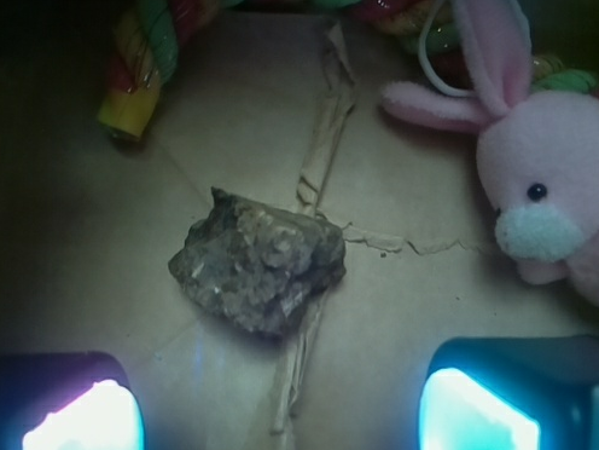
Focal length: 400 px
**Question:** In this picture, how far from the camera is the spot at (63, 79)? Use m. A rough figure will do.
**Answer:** Estimated at 0.12 m.

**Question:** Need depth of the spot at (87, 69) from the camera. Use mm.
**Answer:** Roughly 123 mm.

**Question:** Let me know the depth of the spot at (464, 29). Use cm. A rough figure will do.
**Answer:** Around 10 cm.

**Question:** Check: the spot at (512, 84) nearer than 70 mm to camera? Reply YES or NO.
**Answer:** NO.

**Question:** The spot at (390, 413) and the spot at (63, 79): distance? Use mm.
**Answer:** The distance is about 143 mm.

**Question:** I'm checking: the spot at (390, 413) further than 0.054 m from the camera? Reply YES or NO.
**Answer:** YES.

